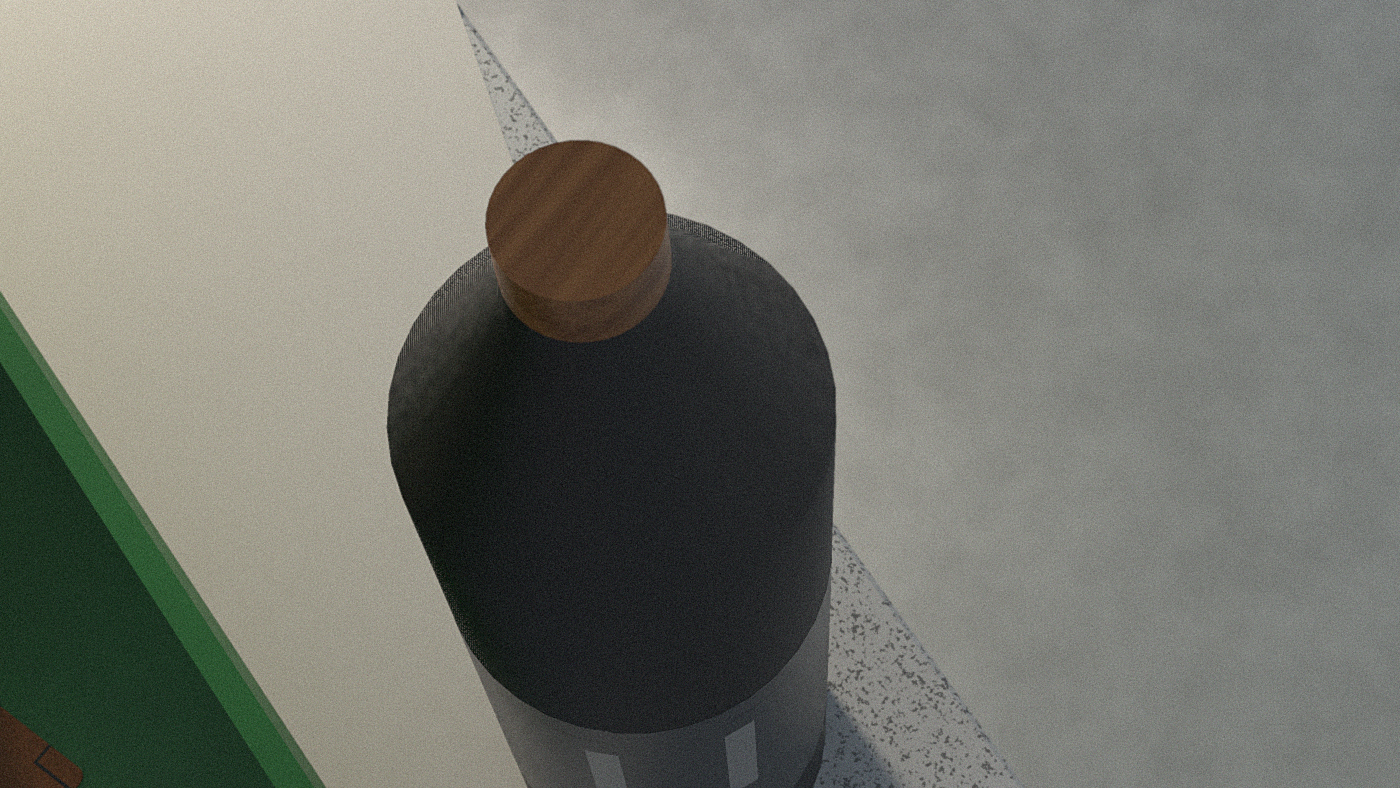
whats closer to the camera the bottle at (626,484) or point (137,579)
That's the bottle at (626,484).
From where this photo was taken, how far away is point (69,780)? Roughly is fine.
Approximately 26 in.
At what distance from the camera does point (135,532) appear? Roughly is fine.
23 in from the camera.
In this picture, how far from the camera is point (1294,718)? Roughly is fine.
The camera is 61 in from point (1294,718).
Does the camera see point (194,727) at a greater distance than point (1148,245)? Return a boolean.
false
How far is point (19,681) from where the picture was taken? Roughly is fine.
Depth: 27 in.
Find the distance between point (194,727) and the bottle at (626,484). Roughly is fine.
I get 12 in.
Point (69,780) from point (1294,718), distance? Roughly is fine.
41 in or so.
